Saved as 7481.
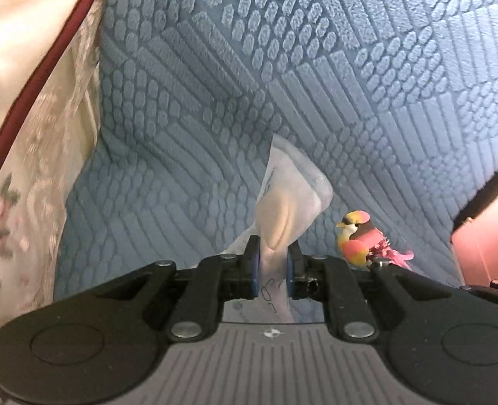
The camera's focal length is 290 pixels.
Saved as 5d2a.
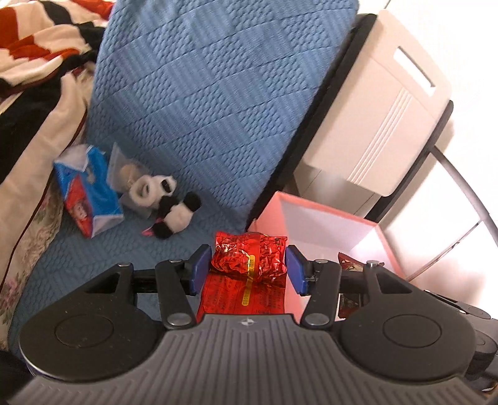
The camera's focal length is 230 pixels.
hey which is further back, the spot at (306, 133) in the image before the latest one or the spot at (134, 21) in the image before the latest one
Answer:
spot at (306, 133) in the image before the latest one
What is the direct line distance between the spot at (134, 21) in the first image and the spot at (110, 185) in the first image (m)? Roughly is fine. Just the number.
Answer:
0.11
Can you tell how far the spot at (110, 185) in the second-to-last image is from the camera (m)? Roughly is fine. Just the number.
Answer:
0.19
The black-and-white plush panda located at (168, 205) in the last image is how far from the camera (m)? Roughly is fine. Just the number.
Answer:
0.37
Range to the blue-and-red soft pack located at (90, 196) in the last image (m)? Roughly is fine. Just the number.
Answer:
0.32
